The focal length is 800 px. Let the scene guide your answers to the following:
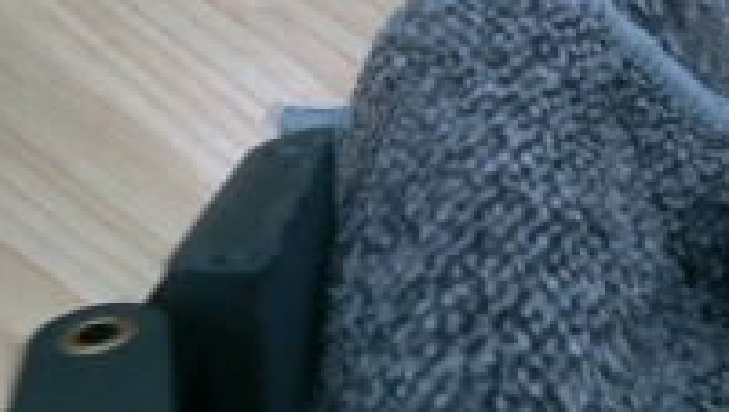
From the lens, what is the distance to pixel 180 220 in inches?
5.94

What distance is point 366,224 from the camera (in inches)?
3.58

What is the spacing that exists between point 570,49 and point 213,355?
54 mm

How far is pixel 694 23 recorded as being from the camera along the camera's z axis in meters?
0.114

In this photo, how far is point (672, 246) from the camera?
0.307 feet

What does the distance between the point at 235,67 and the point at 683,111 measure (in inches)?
3.97

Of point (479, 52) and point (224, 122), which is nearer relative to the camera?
point (479, 52)

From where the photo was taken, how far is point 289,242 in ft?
0.255

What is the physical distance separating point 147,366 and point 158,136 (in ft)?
0.337

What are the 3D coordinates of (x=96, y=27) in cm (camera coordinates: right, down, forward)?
(-5.8, -3.9, 17.9)

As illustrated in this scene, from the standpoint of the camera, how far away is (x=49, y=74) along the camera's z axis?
17.3 cm

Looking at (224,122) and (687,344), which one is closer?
(687,344)

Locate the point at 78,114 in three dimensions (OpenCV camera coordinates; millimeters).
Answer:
(-56, -19, 167)

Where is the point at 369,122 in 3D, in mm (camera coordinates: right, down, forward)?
(1, -11, 99)

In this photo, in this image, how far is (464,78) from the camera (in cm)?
9.2

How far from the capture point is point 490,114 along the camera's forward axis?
8.9 cm

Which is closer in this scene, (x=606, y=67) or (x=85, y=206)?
(x=606, y=67)

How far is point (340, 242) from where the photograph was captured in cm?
9.4

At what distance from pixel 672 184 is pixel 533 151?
0.021m

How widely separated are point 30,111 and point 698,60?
0.129m
